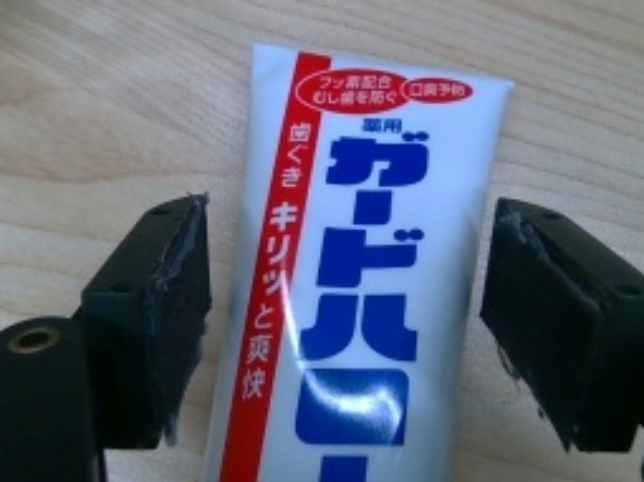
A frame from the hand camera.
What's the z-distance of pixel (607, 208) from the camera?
Roughly 13.5 centimetres.
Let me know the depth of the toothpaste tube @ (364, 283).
Roughly 9.7 centimetres.
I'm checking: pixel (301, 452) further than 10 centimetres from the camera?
No.
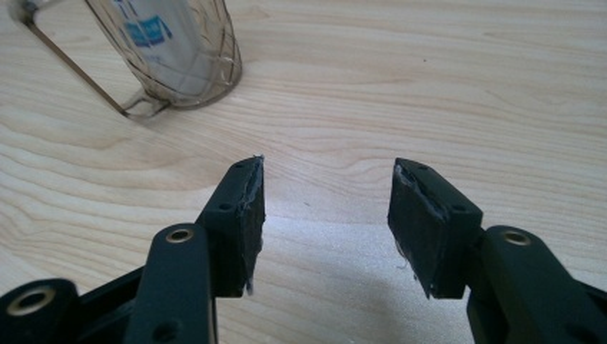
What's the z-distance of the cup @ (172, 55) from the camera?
Roughly 17.7 centimetres.
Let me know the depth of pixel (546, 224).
Roughly 13.6 centimetres.
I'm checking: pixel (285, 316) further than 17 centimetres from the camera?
No.
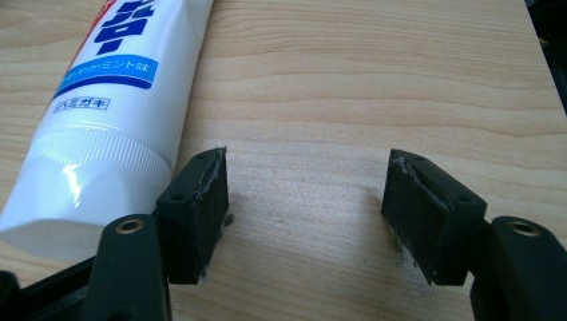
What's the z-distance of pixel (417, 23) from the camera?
Roughly 16.0 centimetres.
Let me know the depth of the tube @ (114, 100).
Roughly 8.4 centimetres.
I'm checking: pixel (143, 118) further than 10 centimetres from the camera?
No.
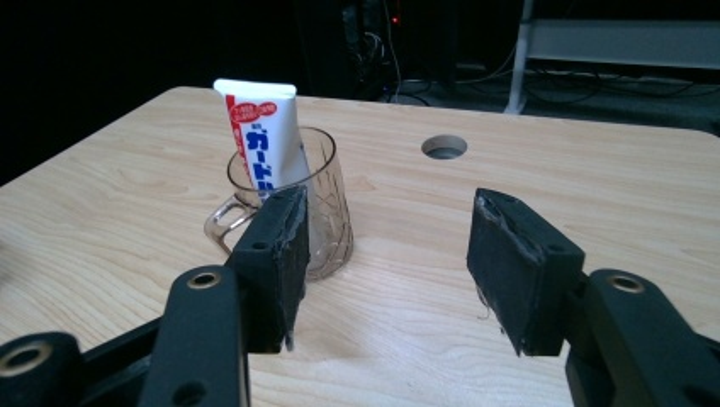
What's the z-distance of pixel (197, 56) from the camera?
Roughly 121.9 centimetres.
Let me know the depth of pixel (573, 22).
Roughly 132.8 centimetres.
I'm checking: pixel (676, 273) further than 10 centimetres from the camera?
Yes.
